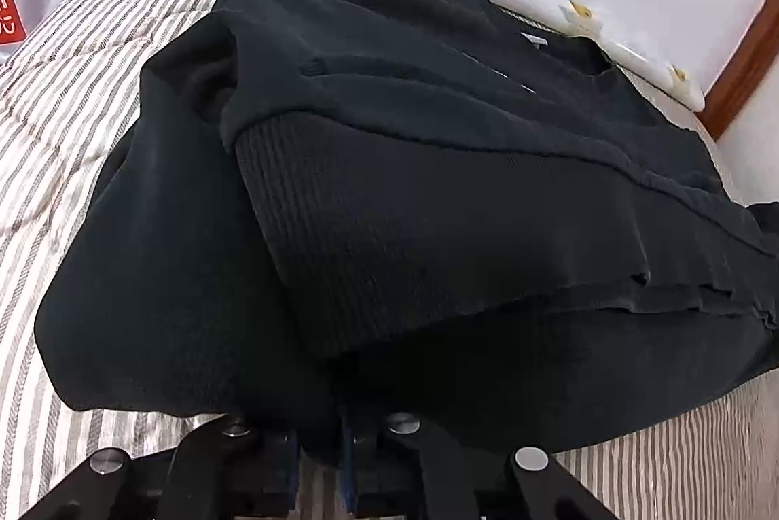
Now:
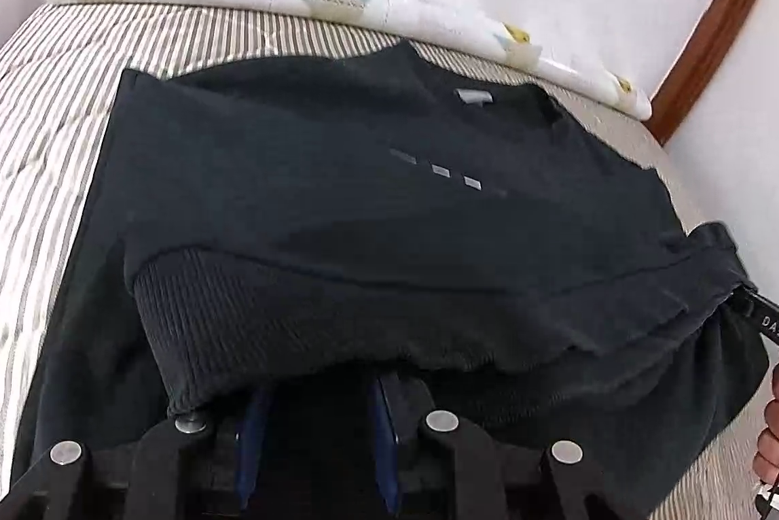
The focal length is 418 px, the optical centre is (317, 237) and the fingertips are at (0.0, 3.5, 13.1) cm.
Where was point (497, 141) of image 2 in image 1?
[552, 75]
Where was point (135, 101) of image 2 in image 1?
out of view
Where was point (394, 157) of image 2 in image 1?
[466, 58]
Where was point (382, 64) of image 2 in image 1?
out of view
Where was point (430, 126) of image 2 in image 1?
[495, 50]
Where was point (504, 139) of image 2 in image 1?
[558, 74]
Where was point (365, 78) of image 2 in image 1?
[440, 2]
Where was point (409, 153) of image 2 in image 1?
[478, 59]
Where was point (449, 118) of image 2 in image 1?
[511, 50]
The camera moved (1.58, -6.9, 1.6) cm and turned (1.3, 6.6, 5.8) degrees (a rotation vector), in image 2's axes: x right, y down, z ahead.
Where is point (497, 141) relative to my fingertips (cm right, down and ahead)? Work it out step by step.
Match in image 1: (552, 75)
Lens distortion: too large to triangulate
Depth by eye ≈ 30.8 cm
Right of the camera ≈ 14.5 cm
Down from the camera ≈ -7.7 cm
Offset = (right, down, depth) − fingertips = (14.5, -7.7, 30.8) − (0.0, 3.5, 13.1) = (14.5, -11.2, 17.7) cm
Between the fingers? no
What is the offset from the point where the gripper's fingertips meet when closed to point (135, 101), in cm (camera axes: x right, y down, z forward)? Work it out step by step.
Match in image 1: out of view, so can't triangulate
Depth by eye ≈ 21.7 cm
Right of the camera ≈ -10.5 cm
Down from the camera ≈ -7.9 cm
Offset = (right, down, depth) − fingertips = (-10.5, -7.9, 21.7) − (0.0, 3.5, 13.1) = (-10.5, -11.4, 8.6) cm
Between the fingers? no
